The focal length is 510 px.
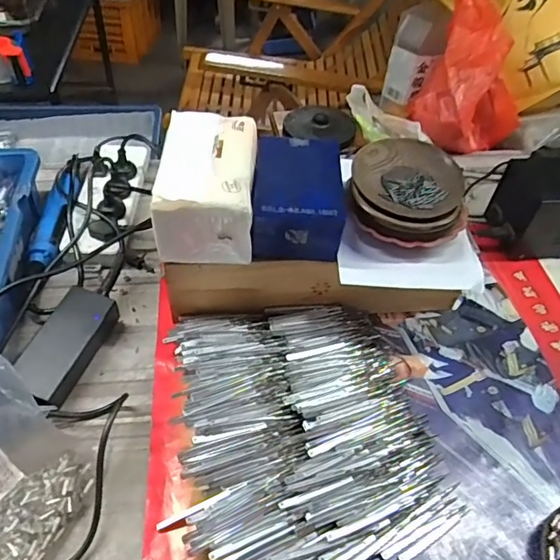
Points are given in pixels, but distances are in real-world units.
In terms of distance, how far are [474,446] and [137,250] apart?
0.46 m

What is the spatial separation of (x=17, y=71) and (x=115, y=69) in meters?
1.15

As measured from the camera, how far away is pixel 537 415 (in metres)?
0.54

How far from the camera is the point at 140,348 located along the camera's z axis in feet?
1.84

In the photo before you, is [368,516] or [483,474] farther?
[483,474]

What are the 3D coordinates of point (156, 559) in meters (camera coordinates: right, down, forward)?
(-0.103, 0.233, 0.419)

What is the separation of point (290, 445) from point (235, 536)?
0.09 metres

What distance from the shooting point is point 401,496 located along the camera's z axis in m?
0.46

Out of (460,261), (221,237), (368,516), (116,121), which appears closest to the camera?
(368,516)

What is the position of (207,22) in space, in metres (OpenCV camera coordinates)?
(-0.340, -1.196, 2.356)

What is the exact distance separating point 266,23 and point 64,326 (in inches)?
53.87

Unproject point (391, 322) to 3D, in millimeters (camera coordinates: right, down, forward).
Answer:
(132, 50, 612)

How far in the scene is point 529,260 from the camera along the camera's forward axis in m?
0.68

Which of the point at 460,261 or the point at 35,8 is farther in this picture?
the point at 35,8

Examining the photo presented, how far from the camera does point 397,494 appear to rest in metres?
0.46

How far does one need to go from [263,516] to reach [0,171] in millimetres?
544

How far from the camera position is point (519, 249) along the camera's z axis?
2.285ft

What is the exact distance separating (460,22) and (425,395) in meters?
0.58

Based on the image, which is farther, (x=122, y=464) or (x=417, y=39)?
(x=417, y=39)

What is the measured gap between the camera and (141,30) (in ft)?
6.98

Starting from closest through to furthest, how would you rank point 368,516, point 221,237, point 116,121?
point 368,516 < point 221,237 < point 116,121

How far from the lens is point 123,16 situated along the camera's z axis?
6.520 feet

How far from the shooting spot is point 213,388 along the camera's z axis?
0.49m
